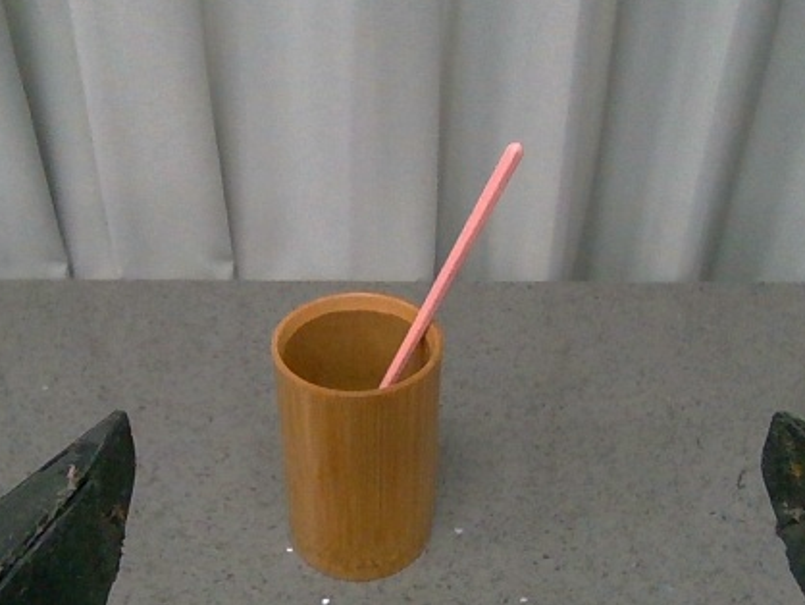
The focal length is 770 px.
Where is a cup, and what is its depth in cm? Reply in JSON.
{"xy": [359, 438], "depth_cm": 34.9}
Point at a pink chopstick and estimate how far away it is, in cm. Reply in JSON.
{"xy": [509, 162], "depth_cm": 35.8}
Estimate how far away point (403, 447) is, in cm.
36.0
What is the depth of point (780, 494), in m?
0.10
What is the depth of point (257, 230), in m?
0.65
